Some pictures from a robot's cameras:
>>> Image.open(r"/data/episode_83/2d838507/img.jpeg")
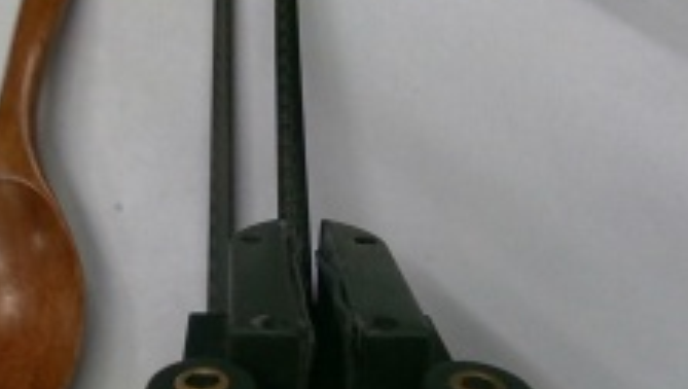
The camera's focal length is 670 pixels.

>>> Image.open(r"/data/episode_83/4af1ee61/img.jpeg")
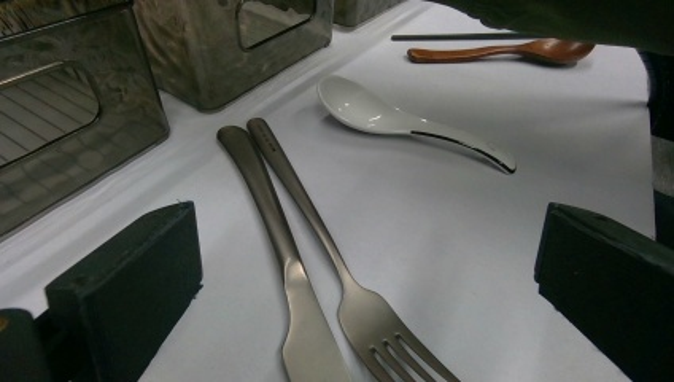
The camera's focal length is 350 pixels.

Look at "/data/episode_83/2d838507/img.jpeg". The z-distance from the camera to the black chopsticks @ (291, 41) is 151 millimeters.
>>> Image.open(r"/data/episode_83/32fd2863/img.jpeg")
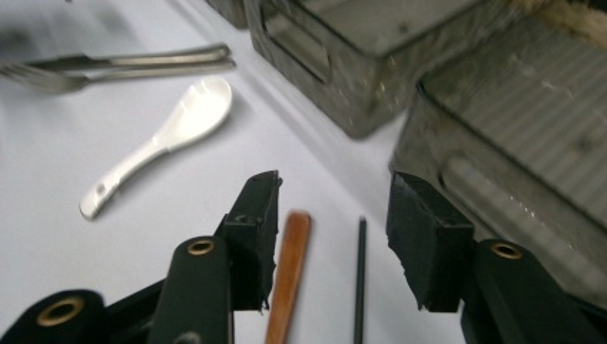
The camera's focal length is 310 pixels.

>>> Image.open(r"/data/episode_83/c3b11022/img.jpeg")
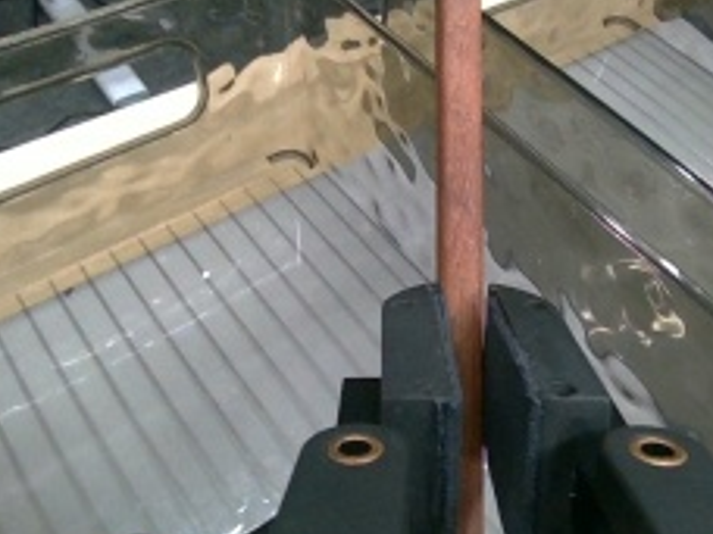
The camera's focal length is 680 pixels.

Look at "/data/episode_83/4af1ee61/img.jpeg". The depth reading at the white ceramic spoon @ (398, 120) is 224 millimeters.
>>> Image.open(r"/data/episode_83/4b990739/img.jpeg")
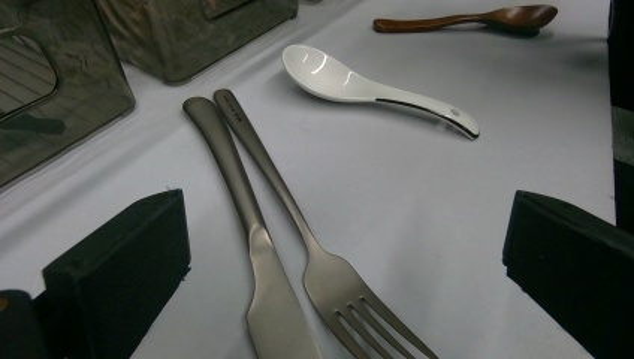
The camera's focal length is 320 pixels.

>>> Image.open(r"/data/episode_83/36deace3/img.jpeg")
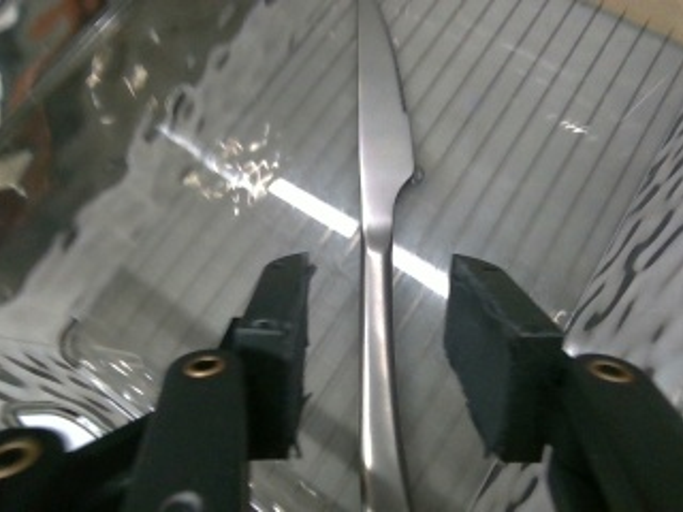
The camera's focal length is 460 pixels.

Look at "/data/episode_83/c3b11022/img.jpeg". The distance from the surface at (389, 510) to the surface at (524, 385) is 26 millimeters.
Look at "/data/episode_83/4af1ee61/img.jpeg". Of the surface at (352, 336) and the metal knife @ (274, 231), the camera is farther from the metal knife @ (274, 231).
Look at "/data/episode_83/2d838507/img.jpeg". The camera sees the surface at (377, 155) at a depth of 141 millimeters.
